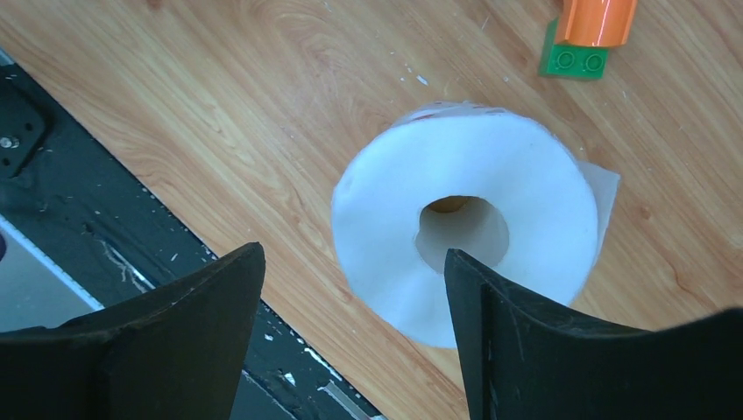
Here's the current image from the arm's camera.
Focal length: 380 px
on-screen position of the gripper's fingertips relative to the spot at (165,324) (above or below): above
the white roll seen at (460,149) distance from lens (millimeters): 147
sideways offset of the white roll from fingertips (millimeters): right 42
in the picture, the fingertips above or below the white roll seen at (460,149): below
